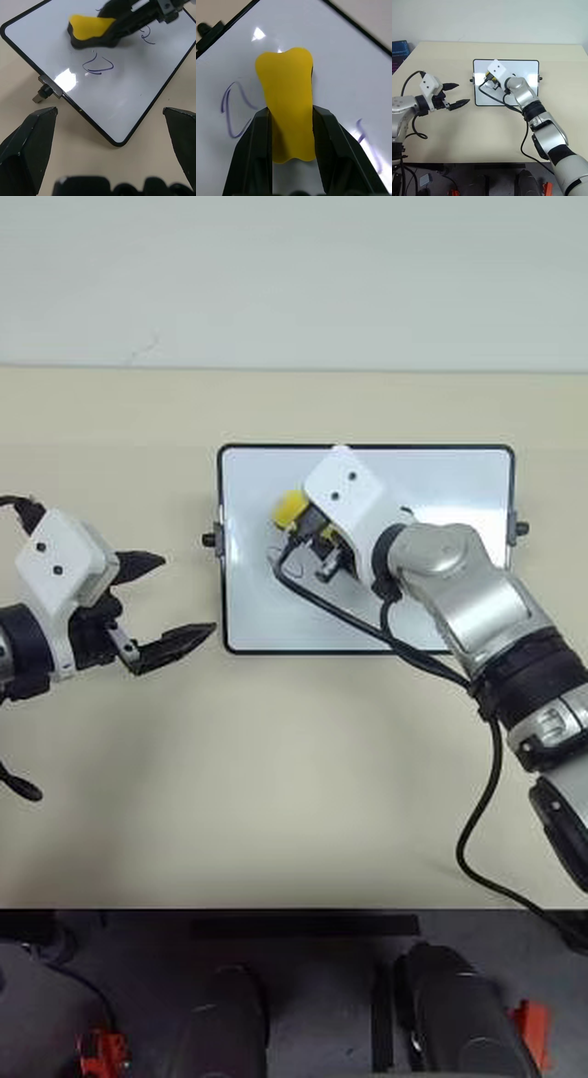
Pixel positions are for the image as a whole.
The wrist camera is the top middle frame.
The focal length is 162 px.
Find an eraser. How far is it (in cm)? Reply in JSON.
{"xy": [287, 94], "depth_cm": 9.1}
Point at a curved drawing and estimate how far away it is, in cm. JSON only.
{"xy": [227, 116], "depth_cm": 12.6}
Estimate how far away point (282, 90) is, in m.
0.092
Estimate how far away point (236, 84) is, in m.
0.128
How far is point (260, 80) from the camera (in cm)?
9.6
